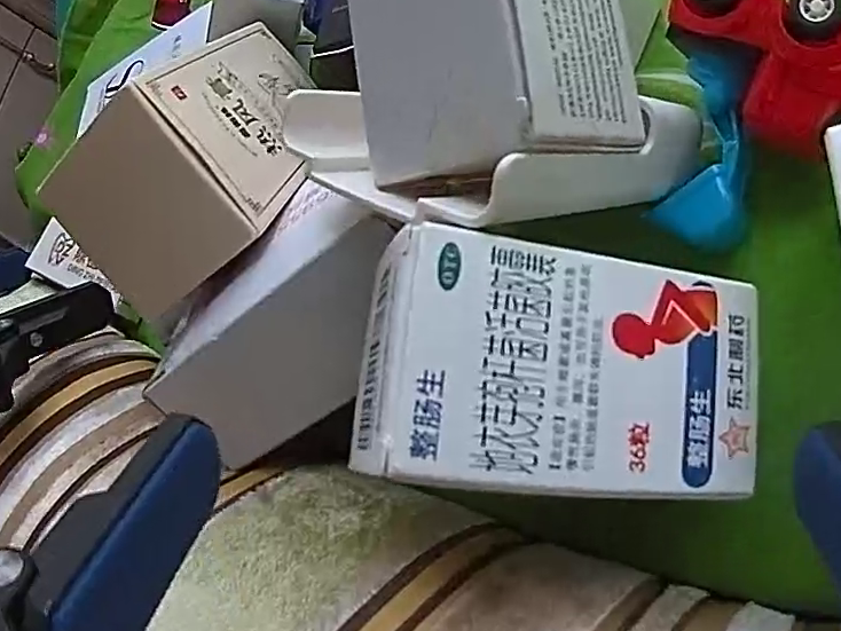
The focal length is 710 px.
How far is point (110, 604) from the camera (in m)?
0.068
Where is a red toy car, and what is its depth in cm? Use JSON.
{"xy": [831, 64], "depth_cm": 13.3}
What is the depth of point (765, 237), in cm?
15.7
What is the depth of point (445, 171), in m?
0.121
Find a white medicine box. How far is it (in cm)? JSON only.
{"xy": [494, 44], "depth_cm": 11.2}
